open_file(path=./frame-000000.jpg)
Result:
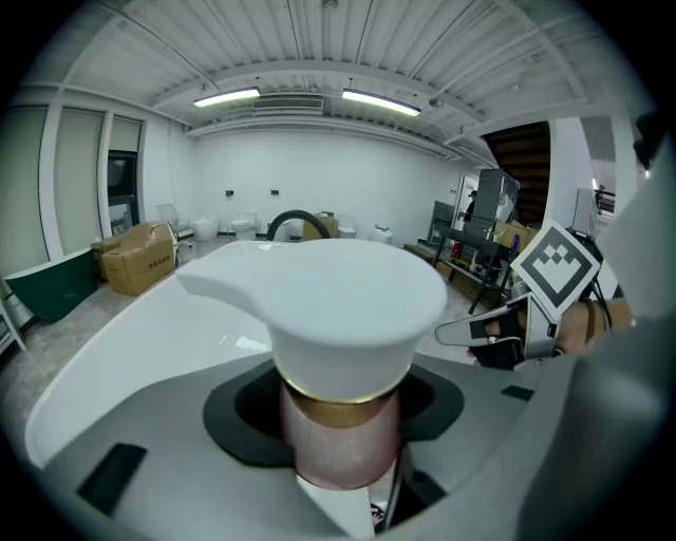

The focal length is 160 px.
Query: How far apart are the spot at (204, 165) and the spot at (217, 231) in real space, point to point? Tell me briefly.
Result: Approximately 1.77 m.
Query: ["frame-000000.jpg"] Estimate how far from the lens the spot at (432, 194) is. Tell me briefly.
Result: The depth is 3.35 m.
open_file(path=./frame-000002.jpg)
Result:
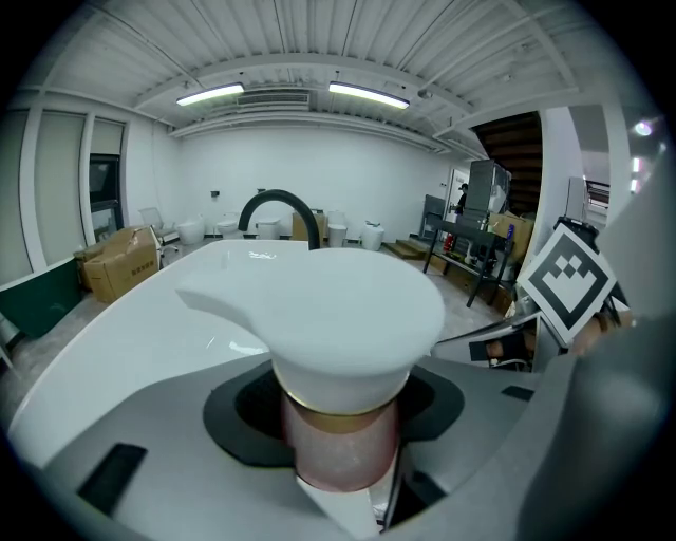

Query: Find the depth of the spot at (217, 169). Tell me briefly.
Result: Its depth is about 2.71 m.
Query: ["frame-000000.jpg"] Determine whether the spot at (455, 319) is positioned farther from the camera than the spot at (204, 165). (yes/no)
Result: No
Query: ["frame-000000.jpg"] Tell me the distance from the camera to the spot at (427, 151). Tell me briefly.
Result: That's 2.84 m.
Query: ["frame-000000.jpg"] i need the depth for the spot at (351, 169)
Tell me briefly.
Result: Close to 3.14 m.
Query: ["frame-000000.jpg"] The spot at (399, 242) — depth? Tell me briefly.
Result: I'd estimate 3.83 m.
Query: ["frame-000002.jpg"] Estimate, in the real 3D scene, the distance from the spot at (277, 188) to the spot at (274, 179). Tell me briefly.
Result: Straight line: 0.22 m.
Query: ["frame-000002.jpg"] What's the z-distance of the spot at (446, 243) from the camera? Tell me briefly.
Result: It's roughly 2.83 m from the lens.
